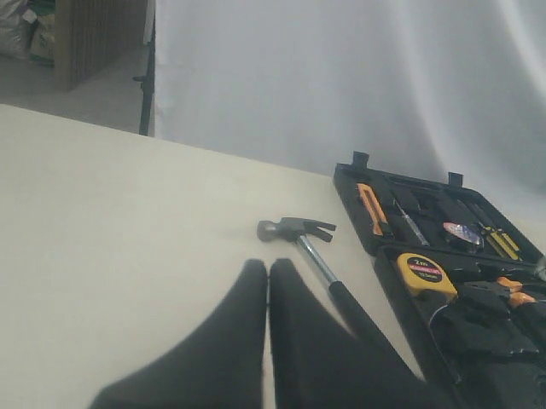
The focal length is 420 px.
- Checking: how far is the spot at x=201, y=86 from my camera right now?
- I'd say 677 mm.
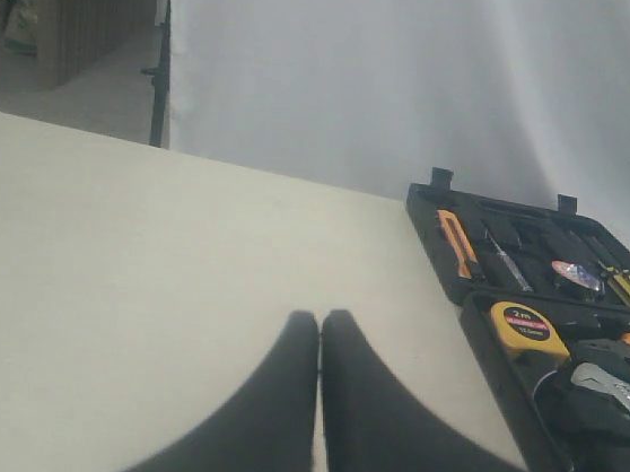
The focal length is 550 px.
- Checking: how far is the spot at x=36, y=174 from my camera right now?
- I'd say 498 mm.
